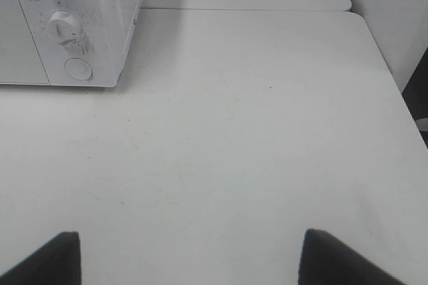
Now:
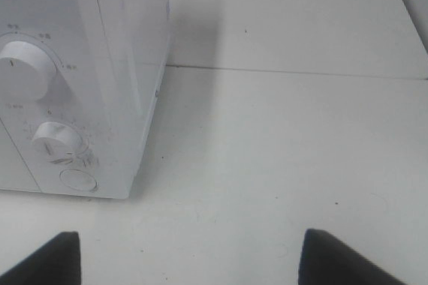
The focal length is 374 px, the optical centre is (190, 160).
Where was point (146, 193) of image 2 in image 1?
[130, 87]
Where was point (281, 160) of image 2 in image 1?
[232, 65]
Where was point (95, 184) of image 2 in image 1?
[91, 73]
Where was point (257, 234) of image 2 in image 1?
[213, 108]
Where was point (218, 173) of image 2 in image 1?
[184, 74]
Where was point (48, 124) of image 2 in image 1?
[58, 12]
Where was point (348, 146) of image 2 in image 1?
[283, 55]
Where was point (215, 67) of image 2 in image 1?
[181, 8]
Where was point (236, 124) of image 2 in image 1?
[198, 44]
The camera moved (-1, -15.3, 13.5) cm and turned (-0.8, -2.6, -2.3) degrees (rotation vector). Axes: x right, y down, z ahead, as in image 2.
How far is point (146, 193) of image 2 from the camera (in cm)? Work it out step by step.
Same point in image 1: (130, 87)
Lens distortion: small
With the camera's turn undone = (130, 87) rotated by (0.8, 2.6, 2.3) degrees = (150, 80)
Shift in y = 80 - 193 = -113 px
Pixels from centre = 80 - 160 = -80 px
Depth = (focal length · move down - pixels from centre · move ahead) / shift = (374 · (-15.3) - (-80) · 13.5) / (-113) = (-5722.2 - (-1080)) / (-113) = -4642.2 / (-113) = 41.1 cm
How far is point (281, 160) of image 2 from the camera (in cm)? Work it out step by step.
Same point in image 1: (232, 65)
Lens distortion: small
With the camera's turn undone = (232, 65) rotated by (0.8, 2.6, 2.3) degrees = (253, 61)
Shift in y = 61 - 160 = -99 px
Pixels from centre = 61 - 160 = -99 px
Depth = (focal length · move down - pixels from centre · move ahead) / shift = (374 · (-15.3) - (-99) · 13.5) / (-99) = (-5722.2 - (-1336.5)) / (-99) = -4385.7 / (-99) = 44.3 cm
